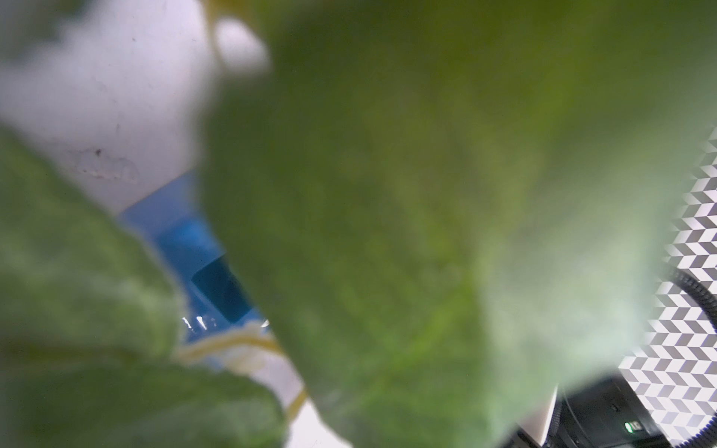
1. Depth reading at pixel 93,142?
It's roughly 3 inches from the lens.
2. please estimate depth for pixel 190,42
5 inches, roughly.
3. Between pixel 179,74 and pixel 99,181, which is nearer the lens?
The closer one is pixel 99,181.
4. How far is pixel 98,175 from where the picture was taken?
3 inches, roughly.
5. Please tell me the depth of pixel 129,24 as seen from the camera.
Its depth is about 4 inches.
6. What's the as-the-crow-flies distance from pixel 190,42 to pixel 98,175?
That's roughly 3 inches.
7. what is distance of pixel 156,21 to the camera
Pixel 156,21 sits about 4 inches away.
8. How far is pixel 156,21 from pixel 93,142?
It's about 2 inches.
